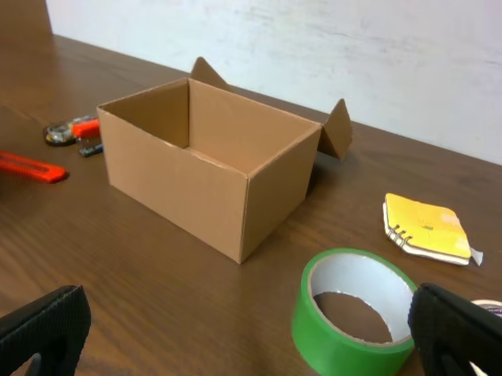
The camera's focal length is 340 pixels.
(1) What's the distance from the claw tips to the box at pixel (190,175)?
[a] 21 cm
[b] 34 cm
Solution: a
(2) What's the forward offset of the yellow spiral notebook from the fingertips along the tool axis?
[a] 24 cm
[b] 12 cm
Solution: a
(3) Left of the end effector or right of it, where's the yellow spiral notebook?
[a] left
[b] right
Solution: b
